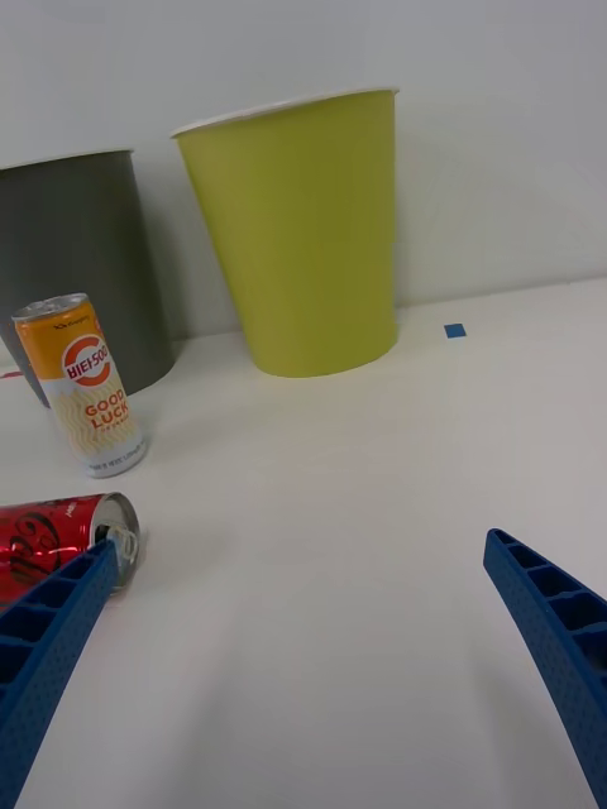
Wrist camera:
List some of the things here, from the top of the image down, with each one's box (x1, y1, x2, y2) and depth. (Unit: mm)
yellow-green bin: [172, 88, 396, 377], 399 mm
dark gray bin: [0, 150, 175, 403], 436 mm
orange and white can: [13, 293, 145, 478], 335 mm
blue square sticker: [444, 324, 467, 339], 525 mm
red soda can: [0, 493, 140, 608], 255 mm

